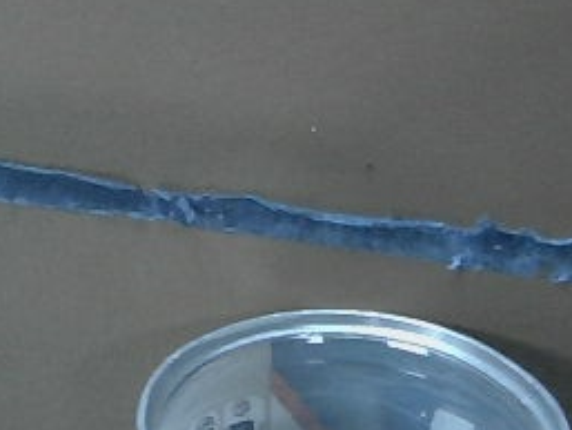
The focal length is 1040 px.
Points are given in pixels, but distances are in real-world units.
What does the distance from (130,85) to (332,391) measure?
7.7cm

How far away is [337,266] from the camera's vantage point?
0.728 feet

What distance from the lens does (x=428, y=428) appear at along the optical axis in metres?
0.23

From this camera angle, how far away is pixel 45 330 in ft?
0.76

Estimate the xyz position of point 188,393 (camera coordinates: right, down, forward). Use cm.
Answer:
(-2.0, 3.6, 21.4)

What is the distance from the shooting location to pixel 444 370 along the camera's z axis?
21.8cm

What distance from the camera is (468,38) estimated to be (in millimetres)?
202

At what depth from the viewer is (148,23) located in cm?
20.5

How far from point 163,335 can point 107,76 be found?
0.06 m

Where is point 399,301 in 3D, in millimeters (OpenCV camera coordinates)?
(24, 18, 224)

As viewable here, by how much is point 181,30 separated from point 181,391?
7.3 cm

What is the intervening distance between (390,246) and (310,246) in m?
0.02

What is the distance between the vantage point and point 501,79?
205 mm

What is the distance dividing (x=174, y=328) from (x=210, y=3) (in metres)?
0.07

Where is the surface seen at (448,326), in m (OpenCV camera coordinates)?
(0.034, 0.023, 0.225)

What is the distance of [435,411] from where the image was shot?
22.3 cm

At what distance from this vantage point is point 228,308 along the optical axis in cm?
22.7
